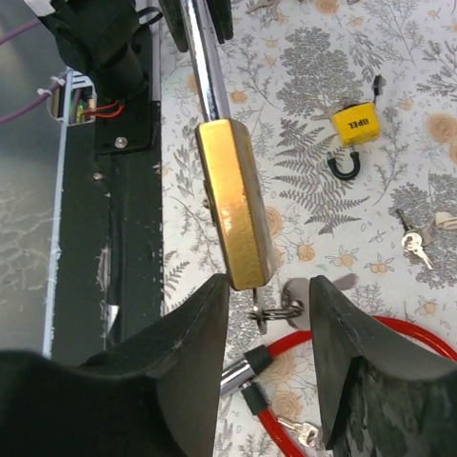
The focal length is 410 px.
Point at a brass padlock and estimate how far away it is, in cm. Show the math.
Location: (224, 137)
Endpoints: (219, 120), (253, 289)
Apparent size = √((253 - 219)² + (289 - 120)²) = 172 px
Real size ≈ 4.6 cm
Distance = focal length · real size / apparent size = 410 · 4.6 / 172 = 11.0 cm
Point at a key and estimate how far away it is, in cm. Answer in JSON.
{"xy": [305, 428], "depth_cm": 37.9}
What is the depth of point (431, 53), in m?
0.516
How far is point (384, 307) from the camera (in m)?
0.413
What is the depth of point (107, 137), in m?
0.501
